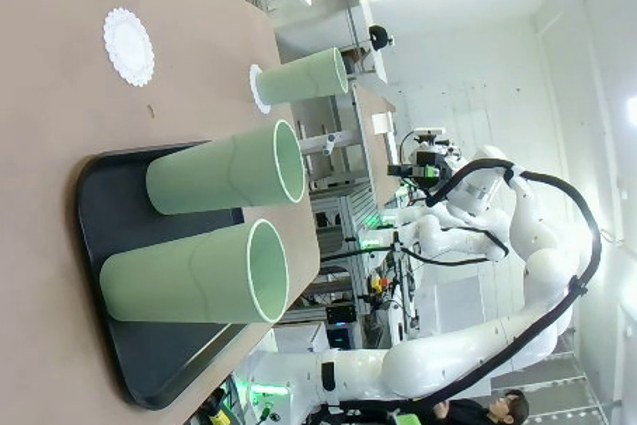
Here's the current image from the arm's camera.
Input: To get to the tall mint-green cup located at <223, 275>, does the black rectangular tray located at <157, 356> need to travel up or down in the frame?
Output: up
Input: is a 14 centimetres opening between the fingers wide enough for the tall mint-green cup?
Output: Yes.
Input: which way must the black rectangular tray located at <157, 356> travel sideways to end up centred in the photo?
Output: right
